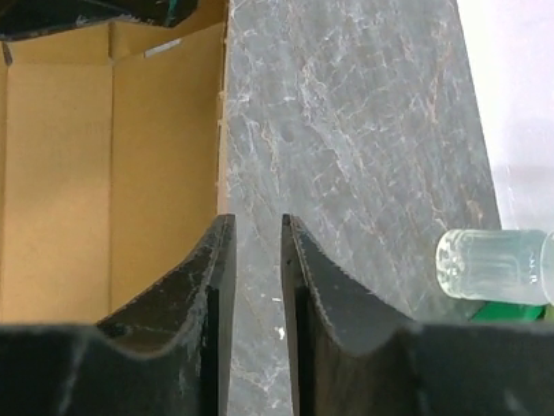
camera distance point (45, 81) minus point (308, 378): 172 millimeters
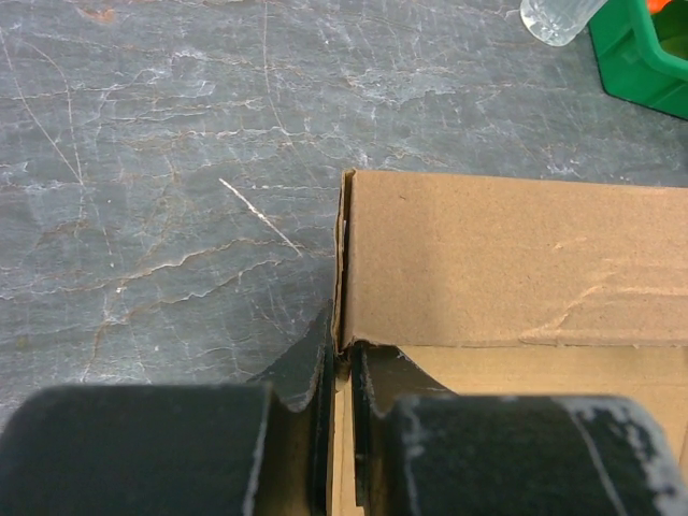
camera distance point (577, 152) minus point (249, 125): 106 millimeters
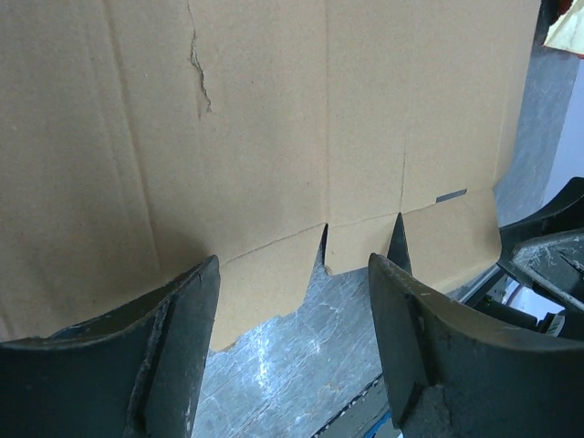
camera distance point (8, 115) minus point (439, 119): -153 millimeters
